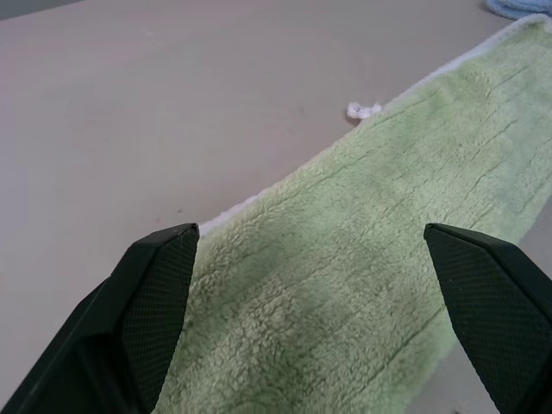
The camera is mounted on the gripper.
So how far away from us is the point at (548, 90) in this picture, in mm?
About 213 millimetres.
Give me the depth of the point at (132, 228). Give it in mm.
About 162 millimetres.
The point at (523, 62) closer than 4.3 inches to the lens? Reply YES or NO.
NO.
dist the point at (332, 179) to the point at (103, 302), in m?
About 0.110 metres.
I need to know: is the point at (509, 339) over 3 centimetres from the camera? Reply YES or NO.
YES.
